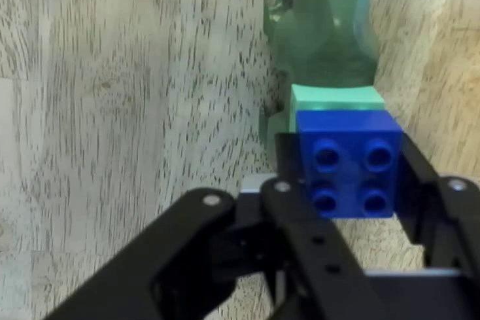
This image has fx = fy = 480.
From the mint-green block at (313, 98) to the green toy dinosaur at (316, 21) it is 2.9 centimetres.
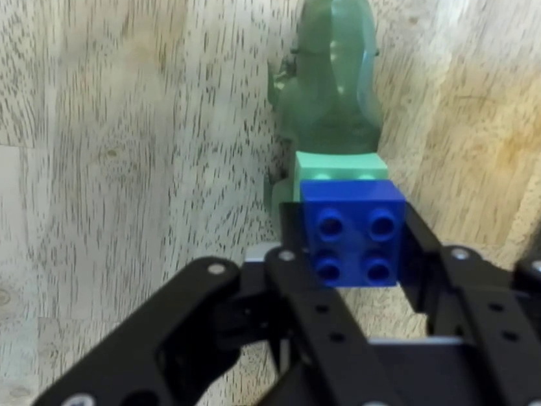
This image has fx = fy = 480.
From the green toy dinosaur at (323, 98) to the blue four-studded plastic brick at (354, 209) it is 5.1 centimetres.
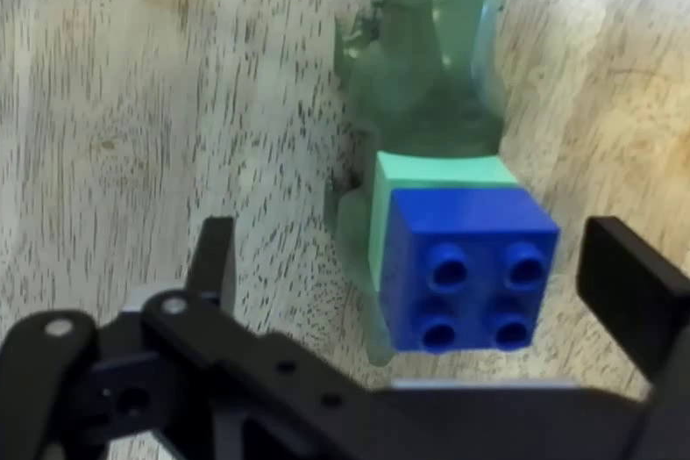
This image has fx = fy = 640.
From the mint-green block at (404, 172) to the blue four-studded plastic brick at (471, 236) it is 2.9 centimetres.
